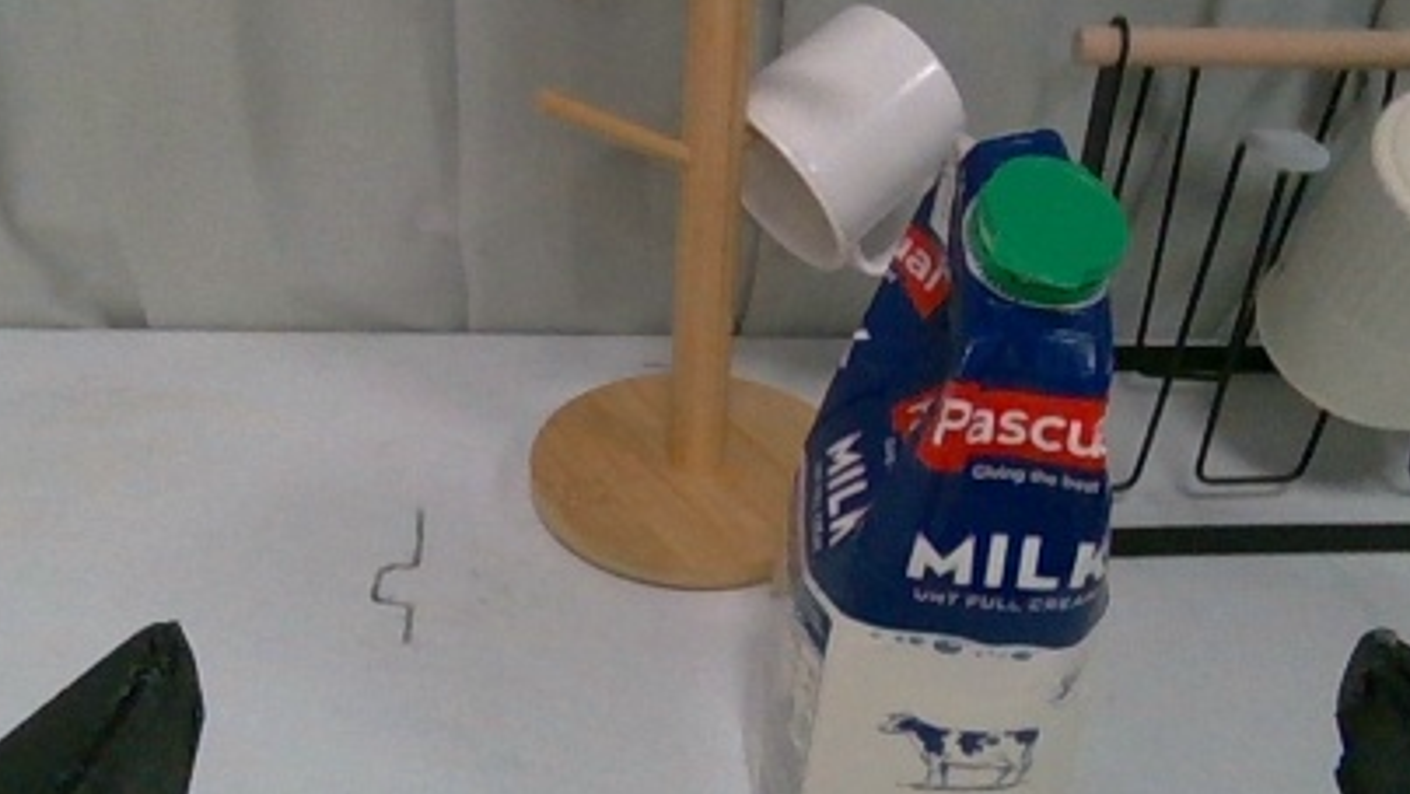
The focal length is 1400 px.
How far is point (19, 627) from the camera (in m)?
0.474
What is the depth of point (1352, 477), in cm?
55.0
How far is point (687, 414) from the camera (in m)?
0.519
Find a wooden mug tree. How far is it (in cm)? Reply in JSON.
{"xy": [666, 466], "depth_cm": 53.6}
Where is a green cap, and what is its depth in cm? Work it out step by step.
Location: (1047, 229)
Endpoints: (984, 190), (1109, 273)
Apparent size = sqrt((1109 - 984)^2 + (273 - 190)^2) = 150 px
Physical size ≈ 3.0 cm
Distance = focal length * physical size / apparent size = 1400 * 3.0 / 150 = 28.0 cm
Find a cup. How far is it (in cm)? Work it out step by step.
Location: (851, 113)
Endpoints: (781, 239), (908, 29)
Apparent size = sqrt((908 - 781)^2 + (239 - 29)^2) = 245 px
Physical size ≈ 8.4 cm
Distance = focal length * physical size / apparent size = 1400 * 8.4 / 245 = 48.0 cm
